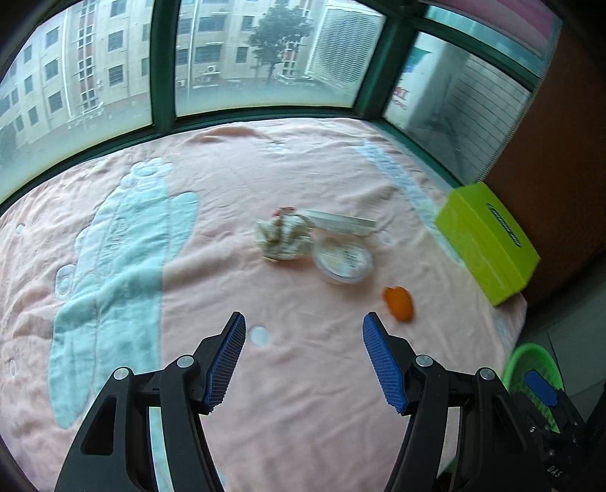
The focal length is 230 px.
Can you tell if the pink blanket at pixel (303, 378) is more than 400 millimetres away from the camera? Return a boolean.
false
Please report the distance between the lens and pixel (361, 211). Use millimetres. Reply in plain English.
Relative to the camera, pixel (361, 211) sits at a depth of 359 millimetres.
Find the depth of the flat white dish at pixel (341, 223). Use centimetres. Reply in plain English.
From the viewpoint of this photo, the flat white dish at pixel (341, 223) is 25.2 centimetres away.
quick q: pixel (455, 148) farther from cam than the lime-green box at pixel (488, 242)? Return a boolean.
true
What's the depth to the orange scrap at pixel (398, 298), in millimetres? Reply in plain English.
Measured from the camera, the orange scrap at pixel (398, 298) is 257 millimetres away.
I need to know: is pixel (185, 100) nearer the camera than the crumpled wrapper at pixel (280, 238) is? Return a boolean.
false
